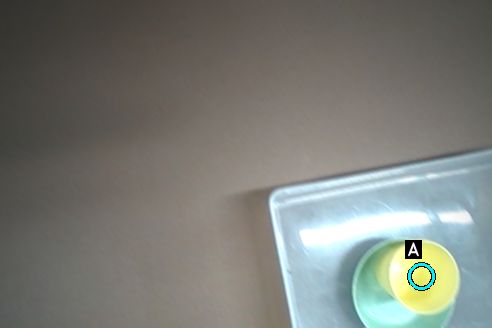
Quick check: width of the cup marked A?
2.9 inches
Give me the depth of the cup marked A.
21.2 inches
